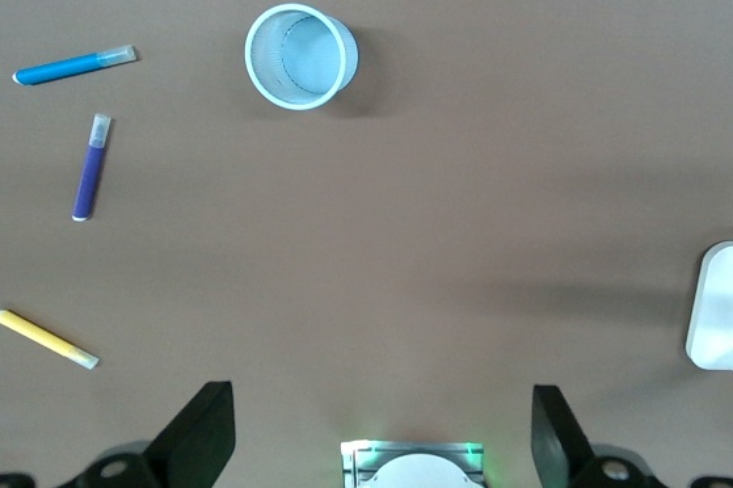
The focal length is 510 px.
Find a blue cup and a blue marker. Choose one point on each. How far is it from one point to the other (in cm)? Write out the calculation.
Blue cup: at (300, 55), depth ≈ 53.6 cm
Blue marker: at (76, 66), depth ≈ 54.0 cm
Offset across the image ≈ 24.3 cm
Depth offset = 54.0 - 53.6 = 0.4 cm
Straight-line distance = sqrt(offset across the image^2 + depth offset^2) = sqrt(24.3^2 + 0.4^2) = 24.3 cm
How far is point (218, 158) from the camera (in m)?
0.578
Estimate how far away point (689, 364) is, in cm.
65.2
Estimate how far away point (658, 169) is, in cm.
57.2
